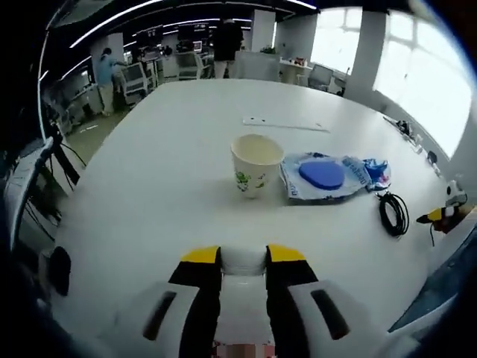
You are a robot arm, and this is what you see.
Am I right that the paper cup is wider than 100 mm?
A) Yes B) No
B)
